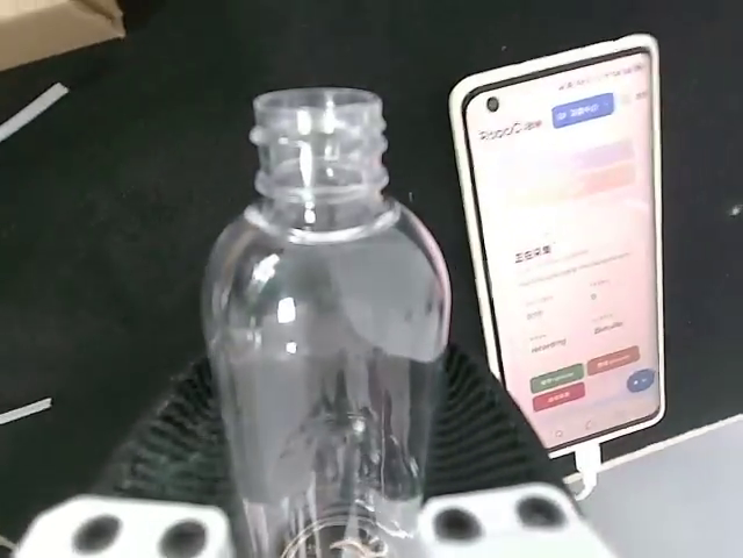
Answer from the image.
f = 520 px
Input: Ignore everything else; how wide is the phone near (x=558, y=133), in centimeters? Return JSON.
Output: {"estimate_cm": 7.3}
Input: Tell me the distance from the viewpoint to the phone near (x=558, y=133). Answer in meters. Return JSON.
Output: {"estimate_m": 0.185}
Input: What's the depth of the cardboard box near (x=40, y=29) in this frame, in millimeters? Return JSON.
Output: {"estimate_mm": 123}
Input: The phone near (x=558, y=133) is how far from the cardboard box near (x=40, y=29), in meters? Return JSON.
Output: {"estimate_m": 0.157}
